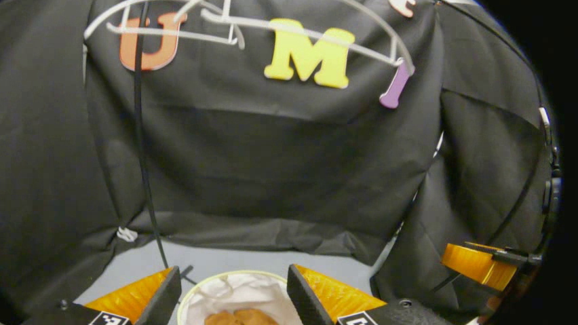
Input: how much behind the surface at (165, 38) is the surface at (117, 224)
Output: Approximately 10.4 inches.
Input: Depth to the grey floor at (212, 261), please.
Output: 37.4 inches or so.
Input: Which is more close to camera, the surface at (293, 24) or the surface at (132, 219)?
Output: the surface at (293, 24)
Input: What is the direct line distance between the surface at (293, 24) and the grey floor at (212, 261)?
Output: About 49.5 inches apart.
